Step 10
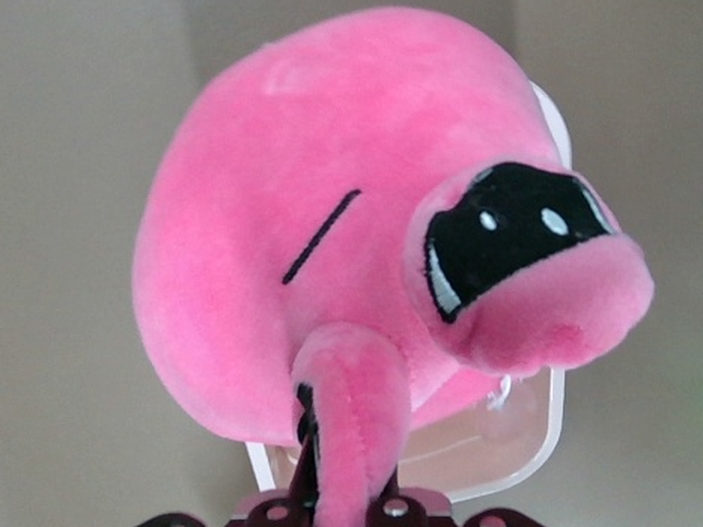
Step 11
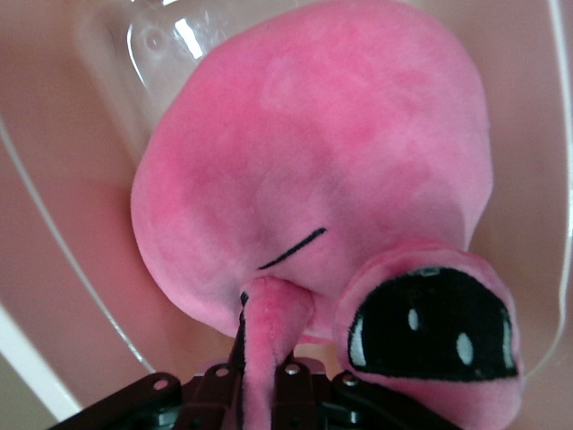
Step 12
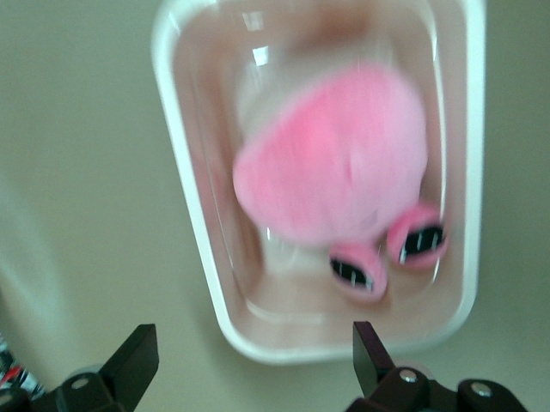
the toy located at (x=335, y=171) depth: 0.277 metres
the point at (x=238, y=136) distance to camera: 0.384 metres
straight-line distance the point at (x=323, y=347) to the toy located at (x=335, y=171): 0.177 metres
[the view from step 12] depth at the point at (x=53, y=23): 0.368 metres
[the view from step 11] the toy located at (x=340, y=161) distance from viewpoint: 0.126 metres
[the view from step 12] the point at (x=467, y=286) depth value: 0.285 metres
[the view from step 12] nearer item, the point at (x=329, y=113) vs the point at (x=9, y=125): the point at (x=329, y=113)
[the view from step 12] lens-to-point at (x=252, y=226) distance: 0.405 metres
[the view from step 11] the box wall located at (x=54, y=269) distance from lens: 0.133 metres
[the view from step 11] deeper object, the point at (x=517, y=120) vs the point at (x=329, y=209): the point at (x=517, y=120)
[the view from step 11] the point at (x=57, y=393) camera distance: 0.121 metres
